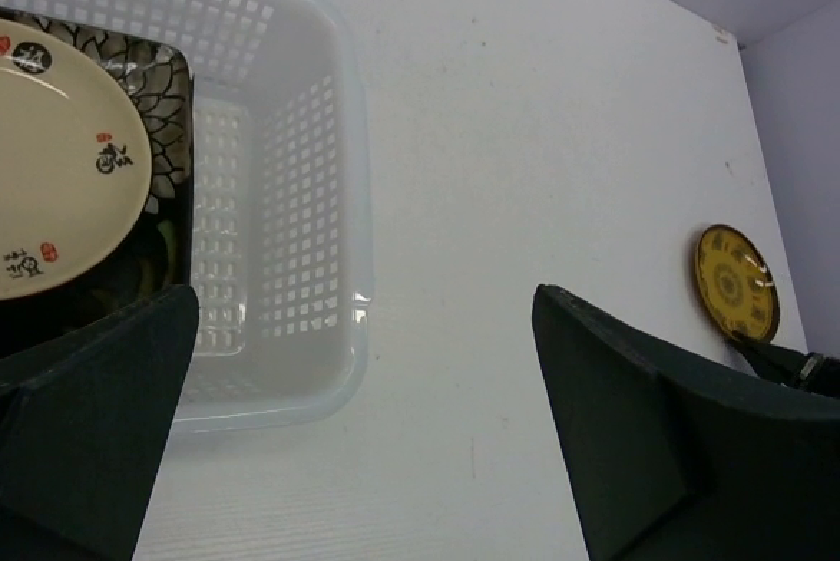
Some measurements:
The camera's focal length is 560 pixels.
range to the cream plate located at [23, 157] from gripper tips: 22.1 centimetres
end effector lateral offset to the black floral square plate located at [169, 119]: left: 11.9 centimetres
